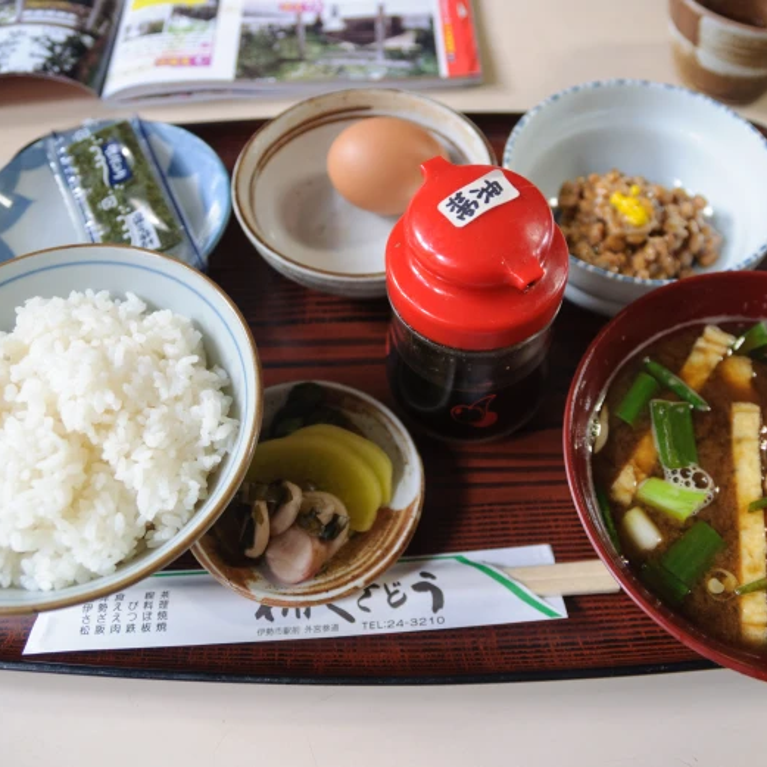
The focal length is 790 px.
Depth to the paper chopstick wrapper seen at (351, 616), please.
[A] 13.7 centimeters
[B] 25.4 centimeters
[B] 25.4 centimeters
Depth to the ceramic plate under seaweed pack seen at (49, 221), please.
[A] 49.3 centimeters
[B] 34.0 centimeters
[B] 34.0 centimeters
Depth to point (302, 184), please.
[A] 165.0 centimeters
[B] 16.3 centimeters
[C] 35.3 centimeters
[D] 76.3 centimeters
[C] 35.3 centimeters
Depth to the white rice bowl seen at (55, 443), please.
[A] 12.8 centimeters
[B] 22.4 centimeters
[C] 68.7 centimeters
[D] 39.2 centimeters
[B] 22.4 centimeters
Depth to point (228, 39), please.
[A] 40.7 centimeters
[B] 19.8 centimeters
[A] 40.7 centimeters
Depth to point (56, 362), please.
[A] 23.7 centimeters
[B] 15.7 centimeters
[A] 23.7 centimeters
